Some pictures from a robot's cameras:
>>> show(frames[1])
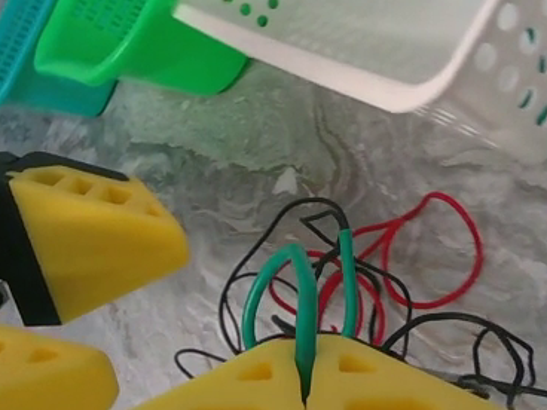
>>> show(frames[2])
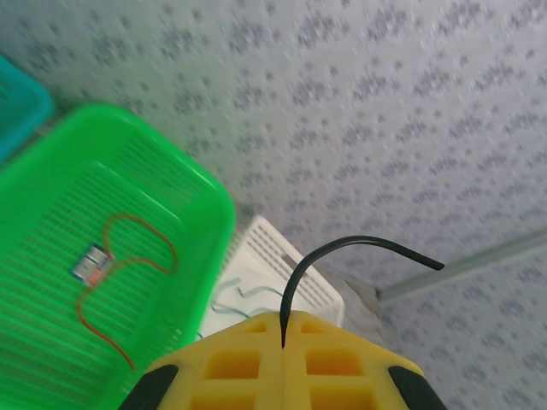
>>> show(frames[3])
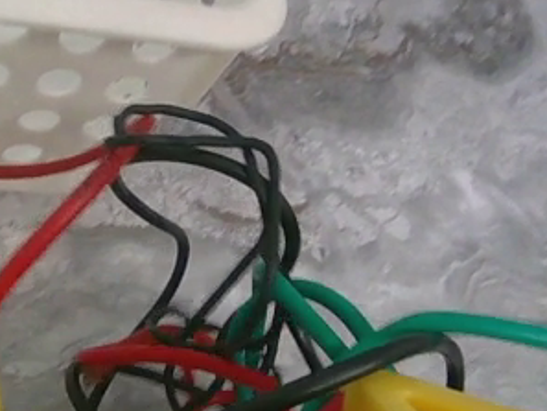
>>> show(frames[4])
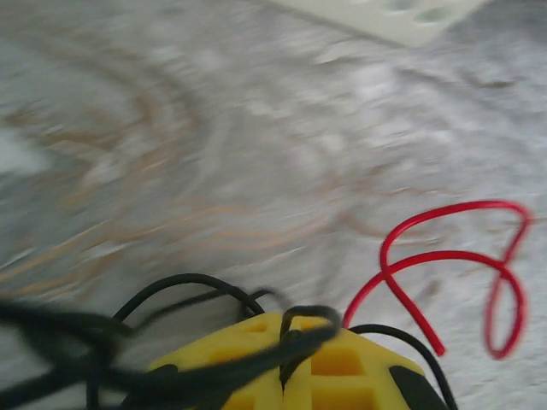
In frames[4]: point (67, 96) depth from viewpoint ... 9.3 centimetres.
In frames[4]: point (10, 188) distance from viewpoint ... 8.5 centimetres.
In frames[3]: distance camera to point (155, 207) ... 20.5 centimetres.
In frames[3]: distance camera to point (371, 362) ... 9.1 centimetres.
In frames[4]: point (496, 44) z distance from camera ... 17.7 centimetres.
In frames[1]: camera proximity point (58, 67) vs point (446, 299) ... Point (446, 299).
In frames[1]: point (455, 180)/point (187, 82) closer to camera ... Point (455, 180).
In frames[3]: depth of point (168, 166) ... 21.2 centimetres.
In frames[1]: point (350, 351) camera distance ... 8.7 centimetres.
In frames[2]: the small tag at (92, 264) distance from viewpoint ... 43.6 centimetres.
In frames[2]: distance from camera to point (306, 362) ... 6.9 centimetres.
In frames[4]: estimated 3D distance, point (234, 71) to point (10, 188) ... 7.4 centimetres.
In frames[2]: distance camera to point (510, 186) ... 65.2 centimetres.
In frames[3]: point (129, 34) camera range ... 11.5 centimetres.
